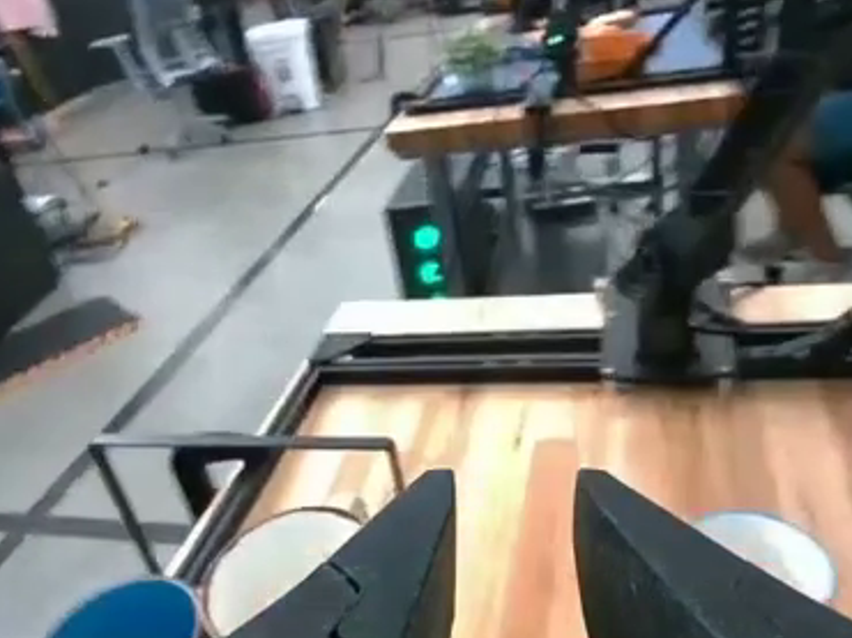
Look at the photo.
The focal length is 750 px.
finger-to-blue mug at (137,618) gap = 36 cm.
